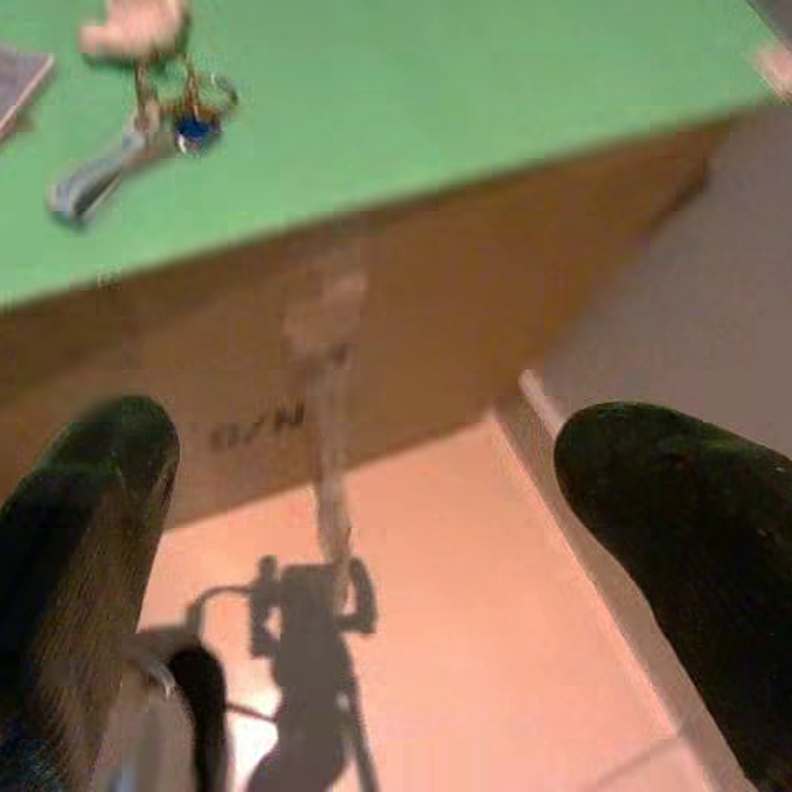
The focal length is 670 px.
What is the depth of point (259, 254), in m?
0.269
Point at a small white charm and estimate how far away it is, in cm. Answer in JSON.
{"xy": [134, 27], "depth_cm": 27.2}
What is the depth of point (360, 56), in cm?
28.9
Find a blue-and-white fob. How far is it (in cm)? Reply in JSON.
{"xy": [127, 155], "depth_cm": 25.8}
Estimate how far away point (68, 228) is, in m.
0.248
